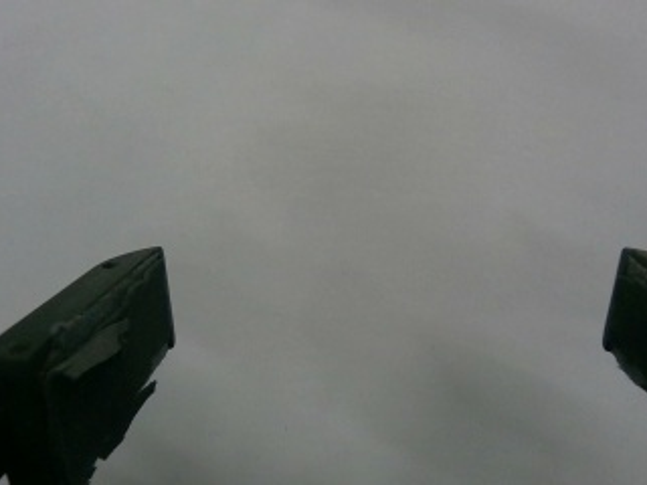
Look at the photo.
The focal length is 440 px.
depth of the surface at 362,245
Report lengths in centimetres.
15.4
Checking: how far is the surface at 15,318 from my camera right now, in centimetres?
15.1
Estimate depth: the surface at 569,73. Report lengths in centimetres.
17.7
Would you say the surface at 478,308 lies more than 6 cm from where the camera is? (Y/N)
Y
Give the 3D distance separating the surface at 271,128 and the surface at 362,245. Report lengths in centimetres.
6.2
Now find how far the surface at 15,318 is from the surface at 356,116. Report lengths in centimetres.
14.1
